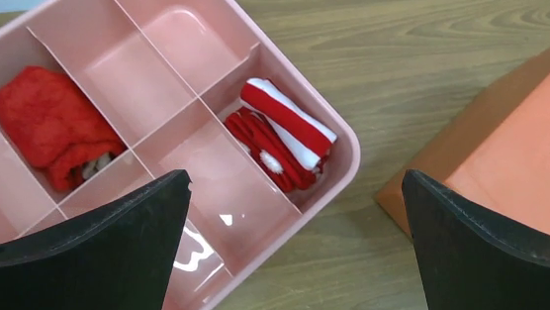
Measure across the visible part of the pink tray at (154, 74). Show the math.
Actual span: about 23.5 cm
Edge pixels: (18, 18), (250, 272)
Apparent span = sqrt((250 - 18)^2 + (272 - 18)^2) = 344 px
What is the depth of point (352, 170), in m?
0.265
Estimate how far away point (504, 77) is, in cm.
34.2
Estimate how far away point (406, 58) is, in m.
0.379
